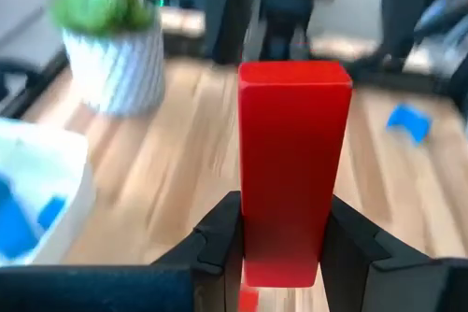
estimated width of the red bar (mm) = 24
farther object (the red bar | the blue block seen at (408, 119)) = blue block
